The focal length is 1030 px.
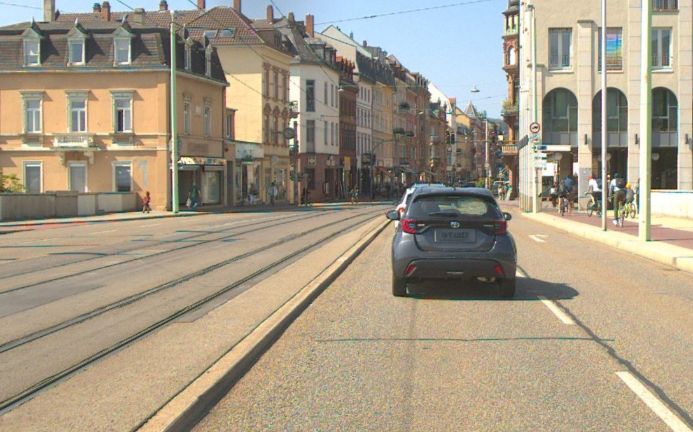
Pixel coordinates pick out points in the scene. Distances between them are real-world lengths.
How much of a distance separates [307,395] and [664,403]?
2599mm

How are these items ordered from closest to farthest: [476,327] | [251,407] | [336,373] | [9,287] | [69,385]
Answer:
[251,407] → [69,385] → [336,373] → [476,327] → [9,287]

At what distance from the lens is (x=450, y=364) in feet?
29.2

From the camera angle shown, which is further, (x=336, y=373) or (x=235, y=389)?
(x=336, y=373)

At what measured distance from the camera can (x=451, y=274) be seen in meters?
13.8

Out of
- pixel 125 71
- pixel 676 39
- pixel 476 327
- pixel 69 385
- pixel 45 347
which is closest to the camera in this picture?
pixel 69 385

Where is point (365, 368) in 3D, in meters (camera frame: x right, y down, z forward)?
(0.16, 1.22, 8.68)

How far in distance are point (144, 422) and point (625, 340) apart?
5.47 m

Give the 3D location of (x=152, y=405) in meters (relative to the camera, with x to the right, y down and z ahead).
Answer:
(-1.25, 1.17, 6.89)

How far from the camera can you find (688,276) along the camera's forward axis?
17.8 metres

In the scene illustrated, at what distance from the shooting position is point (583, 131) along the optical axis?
189ft

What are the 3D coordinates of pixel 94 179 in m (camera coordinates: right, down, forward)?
(-14.99, -2.11, 63.24)

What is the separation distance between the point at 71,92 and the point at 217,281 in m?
49.8

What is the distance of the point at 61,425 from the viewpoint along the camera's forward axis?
6.38m

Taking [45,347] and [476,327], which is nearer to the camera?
[45,347]

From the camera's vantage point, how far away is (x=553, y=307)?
42.8 ft

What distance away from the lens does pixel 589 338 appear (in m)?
10.3

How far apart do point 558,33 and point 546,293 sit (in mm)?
45675

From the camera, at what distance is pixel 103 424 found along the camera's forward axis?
6.42 metres

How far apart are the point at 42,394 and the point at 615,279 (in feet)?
39.0

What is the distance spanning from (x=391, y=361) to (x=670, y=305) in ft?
18.8

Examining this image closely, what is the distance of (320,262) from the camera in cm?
1993

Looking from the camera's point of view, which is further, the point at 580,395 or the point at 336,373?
the point at 336,373
